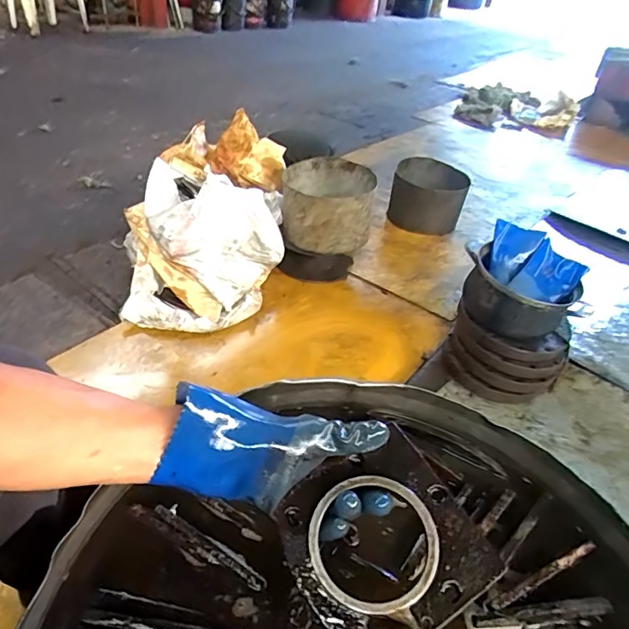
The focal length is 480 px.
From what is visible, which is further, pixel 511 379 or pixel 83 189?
pixel 83 189

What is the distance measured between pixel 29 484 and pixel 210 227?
1086 mm

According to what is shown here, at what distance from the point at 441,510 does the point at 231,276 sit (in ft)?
3.471

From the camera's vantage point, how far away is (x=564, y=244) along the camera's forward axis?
183.8 cm

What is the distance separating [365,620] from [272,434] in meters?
0.165

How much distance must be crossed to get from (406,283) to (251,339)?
0.540m

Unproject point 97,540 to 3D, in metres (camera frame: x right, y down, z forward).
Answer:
(-0.222, 0.231, 0.466)

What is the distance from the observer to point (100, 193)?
6.110 feet

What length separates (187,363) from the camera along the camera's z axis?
1.265m

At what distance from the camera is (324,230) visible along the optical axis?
1450 millimetres

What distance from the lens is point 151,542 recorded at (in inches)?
18.47

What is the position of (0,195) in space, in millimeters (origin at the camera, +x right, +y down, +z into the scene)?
(-1175, -442, 1762)

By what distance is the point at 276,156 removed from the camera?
61.39 inches

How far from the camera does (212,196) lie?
1.405 metres

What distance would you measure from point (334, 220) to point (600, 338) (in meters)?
0.813

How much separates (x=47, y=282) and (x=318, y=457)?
4.224ft

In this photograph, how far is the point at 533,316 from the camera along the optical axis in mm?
1031

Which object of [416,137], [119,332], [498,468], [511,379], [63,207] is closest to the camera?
[498,468]

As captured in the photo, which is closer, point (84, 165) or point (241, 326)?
point (241, 326)

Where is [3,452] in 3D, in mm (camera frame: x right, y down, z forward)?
(-232, 103, 340)

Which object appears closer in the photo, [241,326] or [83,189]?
[241,326]

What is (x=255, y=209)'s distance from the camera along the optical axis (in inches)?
58.19

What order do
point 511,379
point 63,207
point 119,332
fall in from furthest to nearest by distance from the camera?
point 63,207 → point 119,332 → point 511,379
